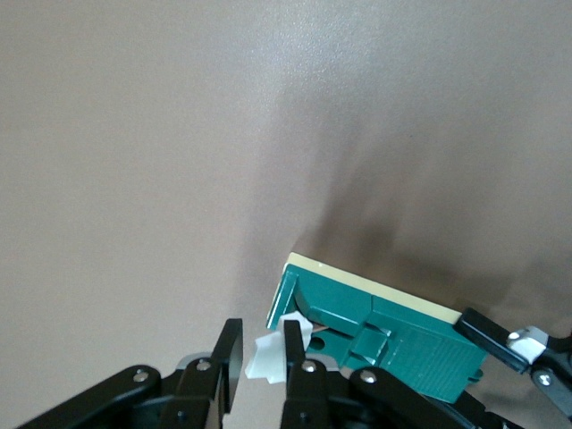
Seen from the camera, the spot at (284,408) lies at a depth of 0.089 metres.
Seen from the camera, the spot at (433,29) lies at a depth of 0.167 metres.
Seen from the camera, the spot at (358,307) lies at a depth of 0.183 metres.
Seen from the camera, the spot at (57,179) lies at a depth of 0.227 metres.
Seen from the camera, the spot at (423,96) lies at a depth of 0.177 metres.
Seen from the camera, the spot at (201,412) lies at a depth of 0.087 metres.
